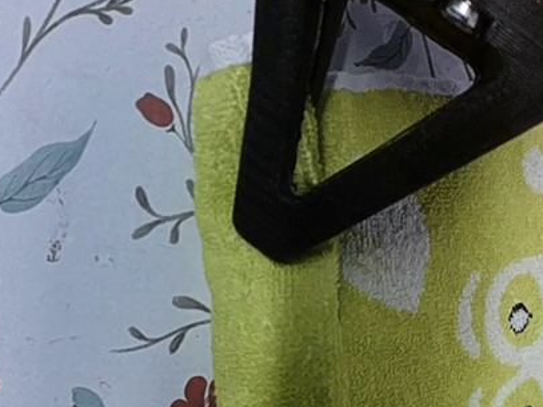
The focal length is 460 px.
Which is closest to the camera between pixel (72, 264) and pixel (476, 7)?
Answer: Pixel (476, 7).
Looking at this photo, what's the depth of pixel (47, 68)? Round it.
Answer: 11 centimeters.
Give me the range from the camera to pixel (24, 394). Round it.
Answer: 10 centimeters.
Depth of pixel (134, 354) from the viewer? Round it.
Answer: 10 centimeters.
